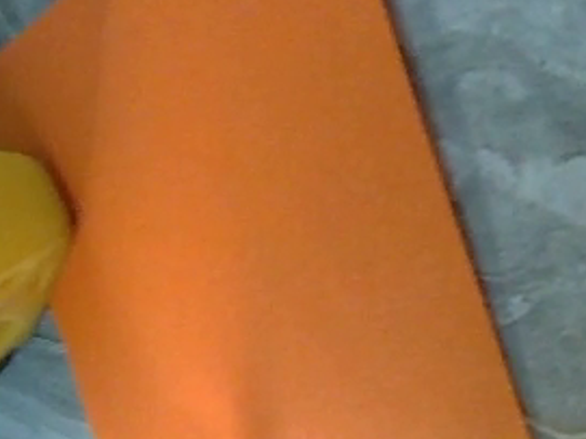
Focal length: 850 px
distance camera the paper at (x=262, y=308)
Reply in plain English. About 11.8 centimetres.
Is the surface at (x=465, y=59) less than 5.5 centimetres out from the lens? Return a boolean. False
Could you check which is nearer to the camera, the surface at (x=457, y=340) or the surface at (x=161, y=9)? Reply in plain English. The surface at (x=457, y=340), it seems.
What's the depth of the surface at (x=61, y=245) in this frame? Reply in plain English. That's 14.8 centimetres.
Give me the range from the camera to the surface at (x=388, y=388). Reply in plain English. Maybe 10.5 centimetres.
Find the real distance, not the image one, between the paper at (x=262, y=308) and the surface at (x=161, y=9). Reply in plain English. About 4.2 centimetres.
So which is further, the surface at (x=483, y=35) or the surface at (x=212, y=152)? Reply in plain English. That's the surface at (x=212, y=152).
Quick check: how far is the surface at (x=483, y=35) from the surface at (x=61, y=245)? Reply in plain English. My estimate is 8.8 centimetres.
